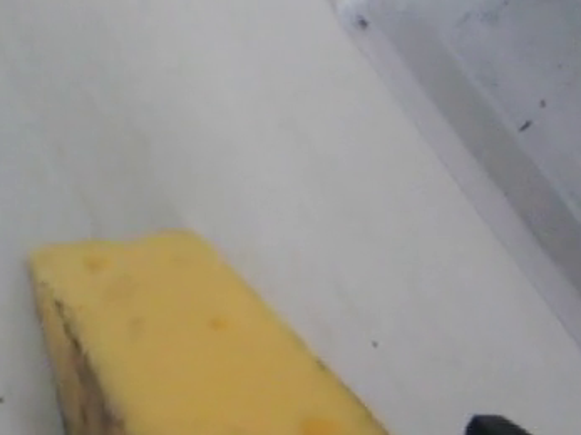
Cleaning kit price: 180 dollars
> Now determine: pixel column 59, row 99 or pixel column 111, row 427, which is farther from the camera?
Pixel column 59, row 99
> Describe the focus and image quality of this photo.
The photo is blurry and low in detail, with soft edges.
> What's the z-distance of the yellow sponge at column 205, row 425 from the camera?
10.9 cm
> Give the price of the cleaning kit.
180 dollars
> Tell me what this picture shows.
A yellow, sponge-like block with darker marks on its side rests on an off-white surface, with a pale grey raised edge at the upper right and a small dark shape at the bottom right.
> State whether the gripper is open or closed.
It can't be told, because too little of the gripper is in view.
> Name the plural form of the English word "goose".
Geese
